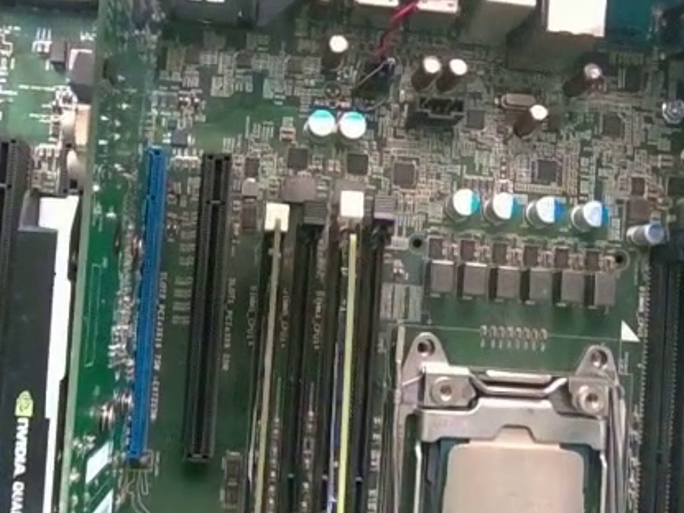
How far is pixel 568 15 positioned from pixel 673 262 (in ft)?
0.272

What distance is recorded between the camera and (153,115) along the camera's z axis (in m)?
0.197

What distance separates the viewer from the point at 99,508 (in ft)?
0.481

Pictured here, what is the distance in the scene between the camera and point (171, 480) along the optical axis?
19.0 cm

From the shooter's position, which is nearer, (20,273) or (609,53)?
(20,273)

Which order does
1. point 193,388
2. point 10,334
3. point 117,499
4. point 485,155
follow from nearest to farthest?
point 10,334
point 117,499
point 193,388
point 485,155

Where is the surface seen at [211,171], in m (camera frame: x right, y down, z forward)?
(-0.038, -0.025, 0.190)

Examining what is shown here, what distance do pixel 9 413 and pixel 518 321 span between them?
14.9 centimetres

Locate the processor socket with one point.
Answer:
(510, 499)

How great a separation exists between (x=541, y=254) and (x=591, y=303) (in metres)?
0.022

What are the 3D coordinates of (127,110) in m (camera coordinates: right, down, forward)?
(-0.050, -0.034, 0.150)

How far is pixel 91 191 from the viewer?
124mm

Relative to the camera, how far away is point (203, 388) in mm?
190

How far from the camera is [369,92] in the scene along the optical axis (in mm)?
207

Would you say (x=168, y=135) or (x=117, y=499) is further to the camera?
(x=168, y=135)

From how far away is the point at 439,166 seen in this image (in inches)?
8.23

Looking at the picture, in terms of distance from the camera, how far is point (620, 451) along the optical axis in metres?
0.204

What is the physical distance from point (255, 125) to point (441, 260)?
7.0cm
